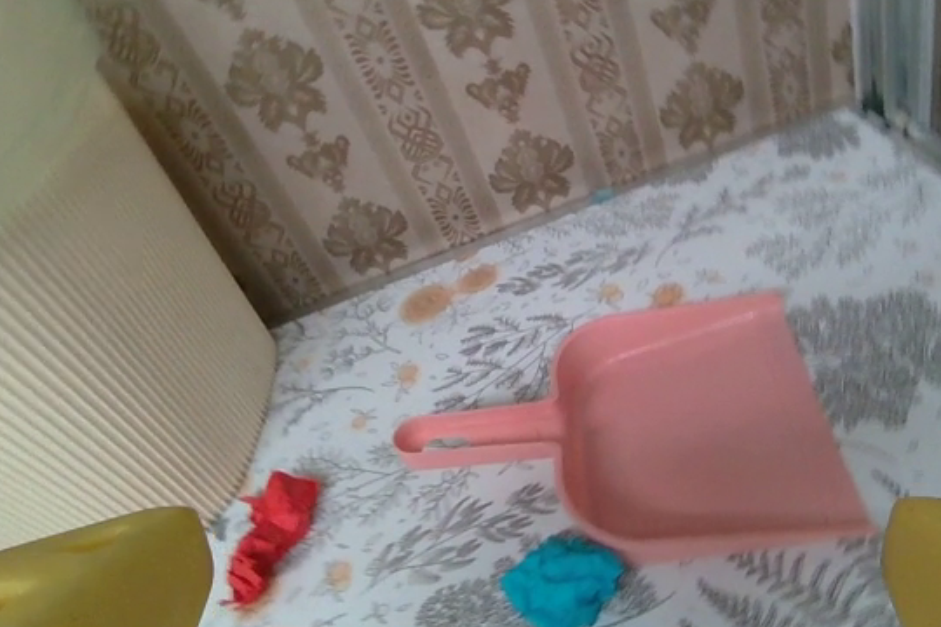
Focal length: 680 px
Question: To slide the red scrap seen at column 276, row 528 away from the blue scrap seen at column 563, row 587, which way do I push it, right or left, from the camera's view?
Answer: Left.

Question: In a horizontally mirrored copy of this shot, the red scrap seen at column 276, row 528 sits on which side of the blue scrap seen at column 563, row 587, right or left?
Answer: Right.

